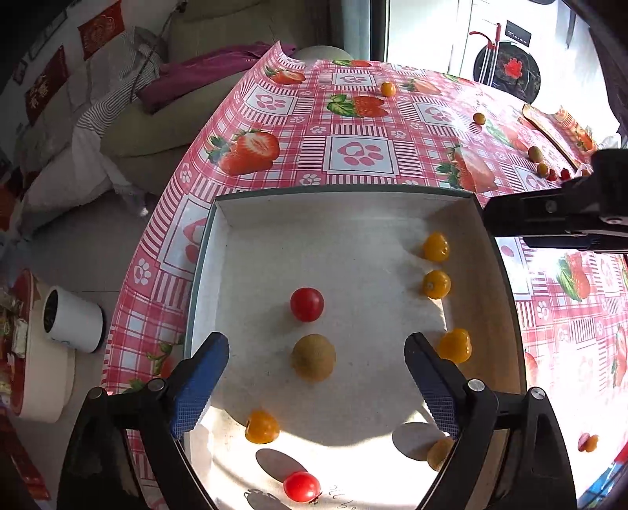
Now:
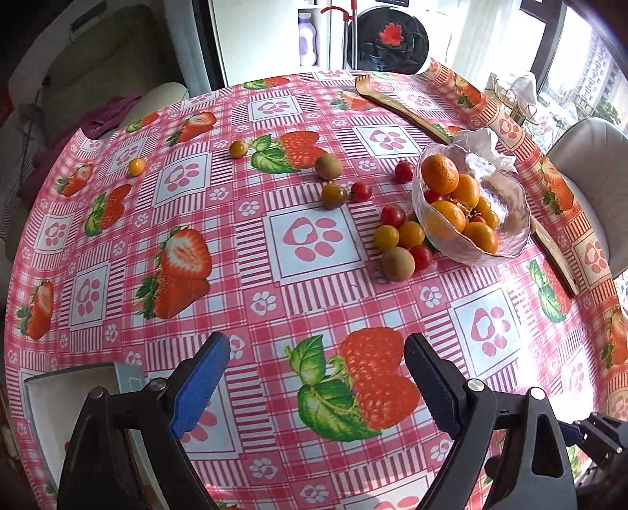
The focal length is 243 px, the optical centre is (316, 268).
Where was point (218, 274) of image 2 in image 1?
[500, 182]
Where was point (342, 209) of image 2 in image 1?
[544, 180]
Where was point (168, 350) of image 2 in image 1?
hidden
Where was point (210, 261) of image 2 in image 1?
[492, 173]
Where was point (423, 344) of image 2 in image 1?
[610, 228]
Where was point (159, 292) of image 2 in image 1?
[461, 175]
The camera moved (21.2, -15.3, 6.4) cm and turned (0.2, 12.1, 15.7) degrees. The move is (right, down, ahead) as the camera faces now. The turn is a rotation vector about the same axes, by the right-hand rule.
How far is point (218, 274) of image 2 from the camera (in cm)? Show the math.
In image 1: (500, 182)
Lens distortion: too large to triangulate
Depth: about 18.5 cm
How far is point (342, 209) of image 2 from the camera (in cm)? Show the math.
In image 1: (544, 180)
Lens distortion: too large to triangulate
Depth: about 21.3 cm
